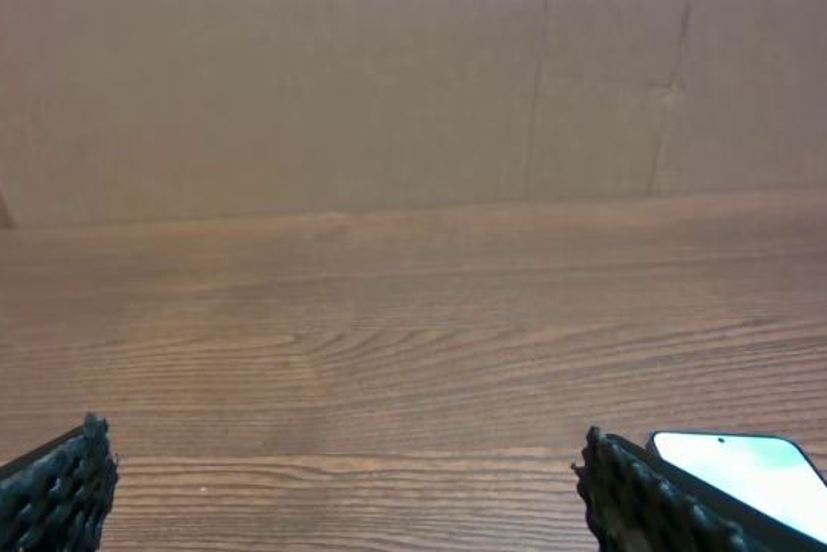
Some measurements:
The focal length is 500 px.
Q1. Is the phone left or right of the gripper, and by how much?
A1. Right by 21.2cm

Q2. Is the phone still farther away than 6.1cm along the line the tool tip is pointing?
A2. Yes

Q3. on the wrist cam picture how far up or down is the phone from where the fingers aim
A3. Down by 13.2cm

